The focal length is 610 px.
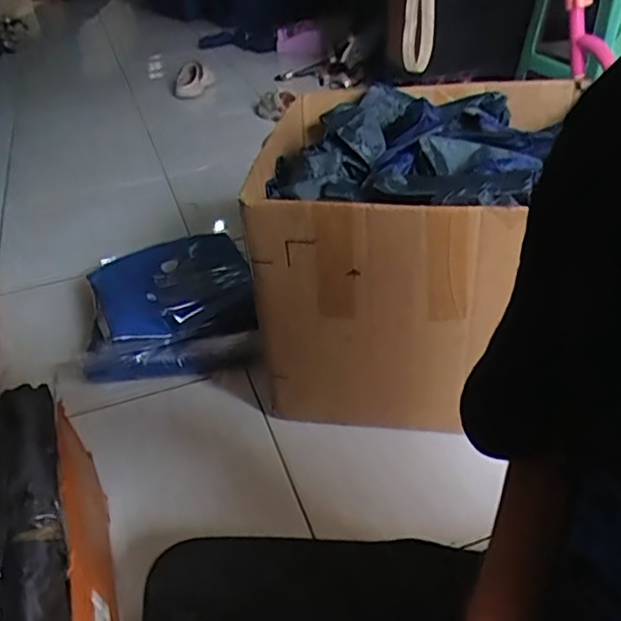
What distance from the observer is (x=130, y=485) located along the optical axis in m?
0.781

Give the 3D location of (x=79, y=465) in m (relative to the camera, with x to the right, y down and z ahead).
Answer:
(-0.242, 0.162, 0.635)

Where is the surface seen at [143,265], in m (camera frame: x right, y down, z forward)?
(-0.285, -0.076, 1.036)

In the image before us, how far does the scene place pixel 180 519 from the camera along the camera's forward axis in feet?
2.439

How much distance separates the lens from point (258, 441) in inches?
32.56

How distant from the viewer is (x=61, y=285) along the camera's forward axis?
116.0cm

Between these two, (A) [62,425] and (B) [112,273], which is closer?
(A) [62,425]

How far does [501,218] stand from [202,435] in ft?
1.631

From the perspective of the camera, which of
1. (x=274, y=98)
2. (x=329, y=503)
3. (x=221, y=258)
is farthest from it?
(x=274, y=98)

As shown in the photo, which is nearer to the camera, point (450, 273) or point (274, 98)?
point (450, 273)

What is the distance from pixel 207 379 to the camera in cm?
92.7

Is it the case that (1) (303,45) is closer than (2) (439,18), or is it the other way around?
(2) (439,18)

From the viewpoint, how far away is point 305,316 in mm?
733

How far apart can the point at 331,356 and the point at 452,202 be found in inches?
10.26

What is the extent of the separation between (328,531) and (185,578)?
218 mm

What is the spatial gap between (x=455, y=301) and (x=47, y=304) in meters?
0.815

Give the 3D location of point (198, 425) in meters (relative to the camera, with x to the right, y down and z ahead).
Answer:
(-0.159, 0.163, 0.864)

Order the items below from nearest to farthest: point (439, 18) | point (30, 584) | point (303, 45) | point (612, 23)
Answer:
point (30, 584) → point (612, 23) → point (439, 18) → point (303, 45)

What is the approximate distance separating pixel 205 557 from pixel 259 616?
91 millimetres

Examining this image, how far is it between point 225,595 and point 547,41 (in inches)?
63.15

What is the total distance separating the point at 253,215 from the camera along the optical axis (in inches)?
25.81

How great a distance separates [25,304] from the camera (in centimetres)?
112.4

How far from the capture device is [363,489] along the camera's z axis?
2.465 ft
